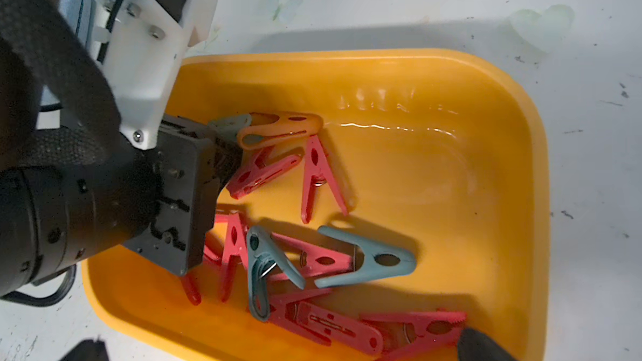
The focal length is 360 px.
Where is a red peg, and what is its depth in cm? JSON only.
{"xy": [316, 318], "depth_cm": 21.9}
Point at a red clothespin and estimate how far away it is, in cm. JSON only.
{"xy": [430, 341], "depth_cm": 19.4}
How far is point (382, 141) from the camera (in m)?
0.250
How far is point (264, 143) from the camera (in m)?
0.256
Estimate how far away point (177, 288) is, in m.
0.256
